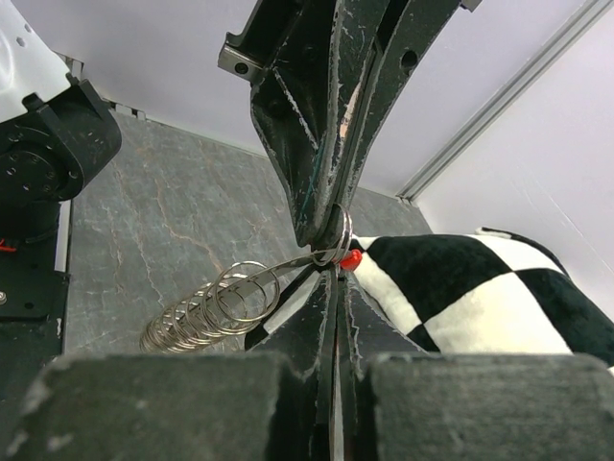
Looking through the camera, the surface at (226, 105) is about 717 millimeters away.
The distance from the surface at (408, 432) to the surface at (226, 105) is 737 millimeters.
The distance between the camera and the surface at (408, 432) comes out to 30 millimeters.
